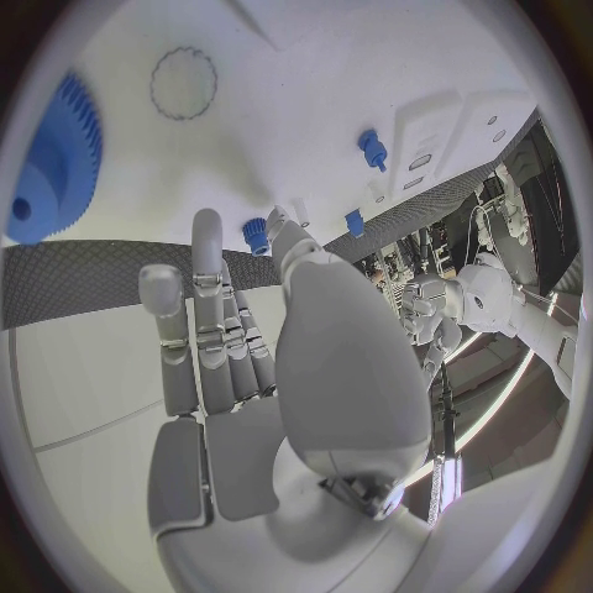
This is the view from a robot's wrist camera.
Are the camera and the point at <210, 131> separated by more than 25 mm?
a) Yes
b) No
a
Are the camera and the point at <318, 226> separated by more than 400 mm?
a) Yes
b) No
b
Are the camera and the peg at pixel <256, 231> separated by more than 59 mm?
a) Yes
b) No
a
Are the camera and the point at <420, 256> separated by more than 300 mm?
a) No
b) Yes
b
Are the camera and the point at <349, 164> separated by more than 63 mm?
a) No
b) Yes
b
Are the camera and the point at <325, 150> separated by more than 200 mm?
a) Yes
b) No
b
